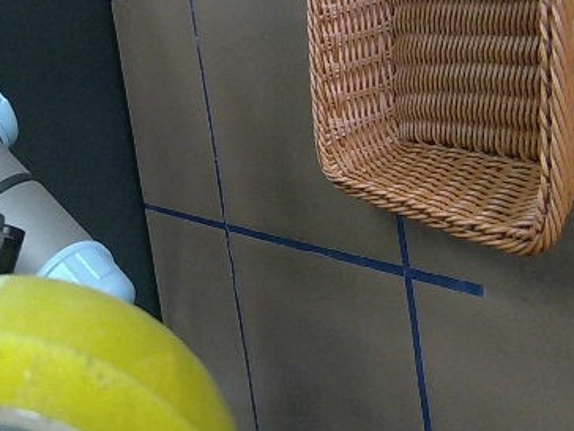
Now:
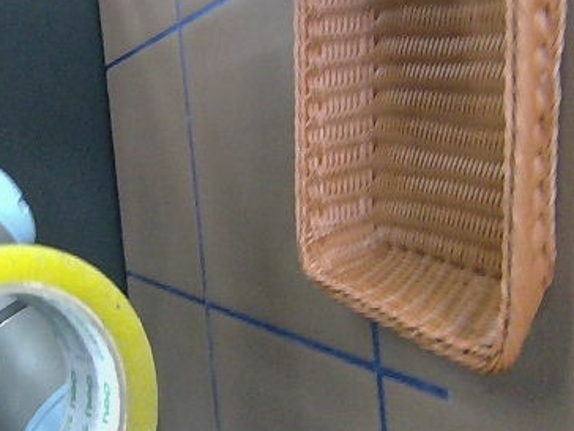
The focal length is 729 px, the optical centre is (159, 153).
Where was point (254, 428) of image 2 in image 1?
[282, 347]
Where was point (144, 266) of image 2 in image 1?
[161, 196]
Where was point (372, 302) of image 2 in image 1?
[398, 196]
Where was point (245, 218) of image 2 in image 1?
[261, 135]
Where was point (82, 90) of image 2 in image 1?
[87, 24]
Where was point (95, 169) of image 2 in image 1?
[106, 105]
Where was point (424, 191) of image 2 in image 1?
[450, 78]
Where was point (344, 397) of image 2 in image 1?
[373, 305]
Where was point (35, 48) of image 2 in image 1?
out of view
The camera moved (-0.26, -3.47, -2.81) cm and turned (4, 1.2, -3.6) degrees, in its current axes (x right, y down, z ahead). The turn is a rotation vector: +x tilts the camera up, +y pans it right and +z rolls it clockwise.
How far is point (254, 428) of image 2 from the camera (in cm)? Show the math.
Same point in image 1: (282, 347)
Lens distortion: small
Without the rotation = (282, 347) rotated by (-4, -1.2, 3.6) degrees = (255, 409)
Disparity in y = 409 - 428 = -19 px
Pixels from centre = 409 - 153 = 256 px
Depth = (focal length * move down - pixels from centre * move ahead) / disparity = (729 * (-3.47) - 256 * (-2.81)) / (-19) = (-2529.63 - (-719.36)) / (-19) = -1810.27 / (-19) = 95.3 cm
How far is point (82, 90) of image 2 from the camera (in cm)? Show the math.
Same point in image 1: (87, 24)
Lens distortion: small
Without the rotation = (87, 24) rotated by (-4, -1.2, 3.6) degrees = (79, 71)
Disparity in y = 71 - 90 = -19 px
Pixels from centre = 71 - 153 = -82 px
Depth = (focal length * move down - pixels from centre * move ahead) / disparity = (729 * (-3.47) - (-82) * (-2.81)) / (-19) = (-2529.63 - 230.42) / (-19) = -2760.05 / (-19) = 145.3 cm
